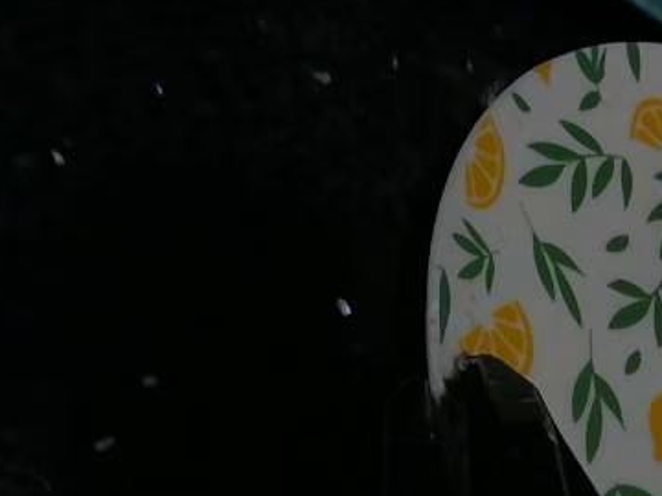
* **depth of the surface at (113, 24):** 0.143 m
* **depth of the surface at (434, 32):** 0.165 m
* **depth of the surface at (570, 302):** 0.139 m
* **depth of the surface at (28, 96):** 0.130 m
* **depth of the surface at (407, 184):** 0.150 m
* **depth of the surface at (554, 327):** 0.134 m
